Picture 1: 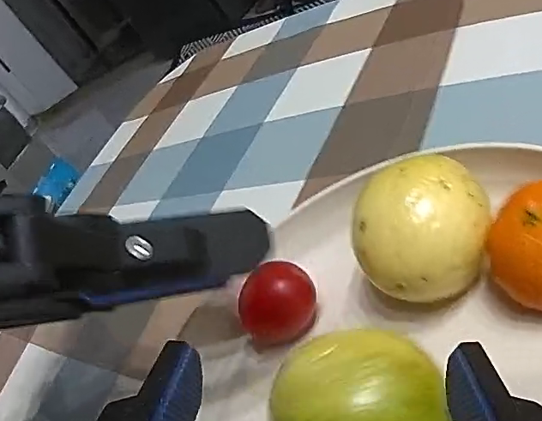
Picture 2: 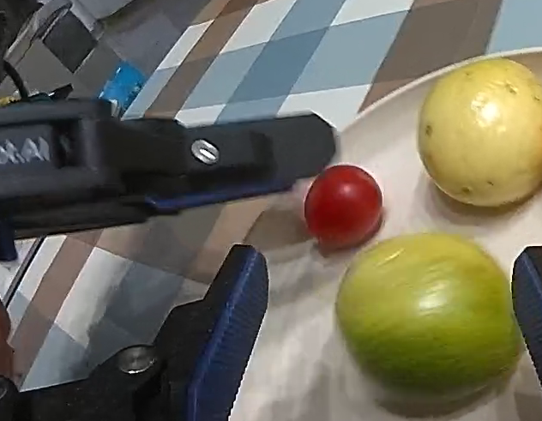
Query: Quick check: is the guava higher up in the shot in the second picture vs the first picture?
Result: Yes
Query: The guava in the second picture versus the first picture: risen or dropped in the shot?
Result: Risen
